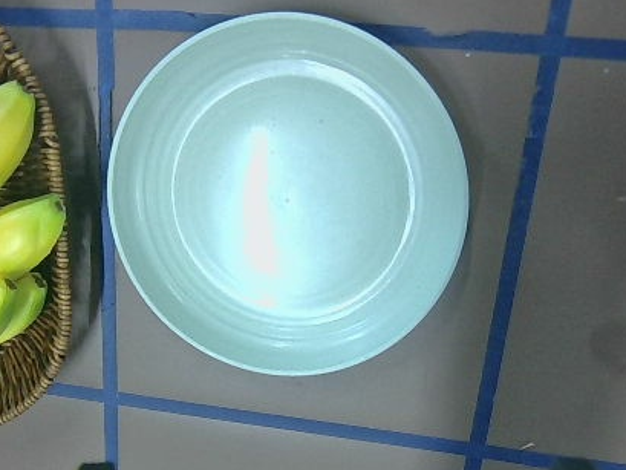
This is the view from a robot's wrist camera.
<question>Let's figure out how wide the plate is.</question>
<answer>19.6 cm.</answer>
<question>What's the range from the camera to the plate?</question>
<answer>40.1 cm.</answer>
